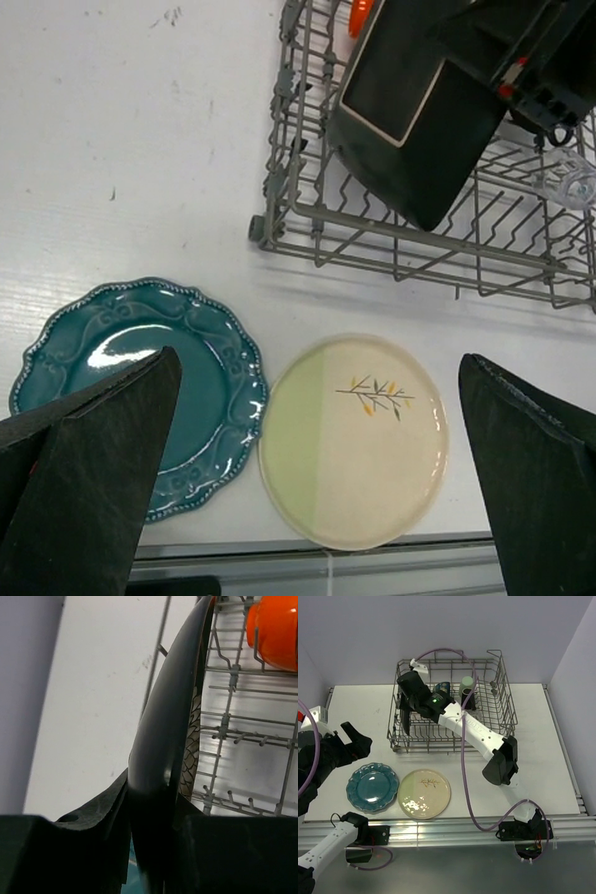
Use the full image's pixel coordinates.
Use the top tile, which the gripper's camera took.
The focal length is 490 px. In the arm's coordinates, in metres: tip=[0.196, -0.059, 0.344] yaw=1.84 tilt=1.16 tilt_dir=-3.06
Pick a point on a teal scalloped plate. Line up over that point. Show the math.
Teal scalloped plate: pixel (205, 394)
Where the gripper would land: (186, 399)
Offset right in the image ~ 0.017 m
Offset up in the image ~ 0.005 m
Image right, in the arm's axes = (cos(yaw), sin(yaw)) = (cos(1.84), sin(1.84)) = (-0.266, 0.964)
Image up, in the arm's axes = (-sin(yaw), cos(yaw)) = (-0.964, -0.266)
Move = offset right * image right + offset up * image up = 0.017 * (-0.266, 0.964) + 0.005 * (-0.964, -0.266) = (-0.009, 0.015) m
Target = tip + move = (0.196, -0.059) + (-0.009, 0.015) = (0.187, -0.044) m
Length of the move = sqrt((-0.009)**2 + 0.015**2) = 0.017 m
Lined up before the move (within 0.02 m)? 0.017 < 0.02, so yes
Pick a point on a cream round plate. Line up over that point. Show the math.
Cream round plate: pixel (352, 438)
Where the gripper would land: (186, 399)
Offset right in the image ~ 0.166 m
Offset up in the image ~ -0.034 m
Image right, in the arm's axes = (cos(yaw), sin(yaw)) = (cos(1.84), sin(1.84)) = (-0.266, 0.964)
Image up, in the arm's axes = (-sin(yaw), cos(yaw)) = (-0.964, -0.266)
Move = offset right * image right + offset up * image up = 0.166 * (-0.266, 0.964) + (-0.034) * (-0.964, -0.266) = (-0.011, 0.169) m
Target = tip + move = (0.196, -0.059) + (-0.011, 0.169) = (0.185, 0.110) m
Length of the move = sqrt((-0.011)**2 + 0.169**2) = 0.169 m
Lined up before the move (within 0.02 m)? 0.169 >= 0.02, so no
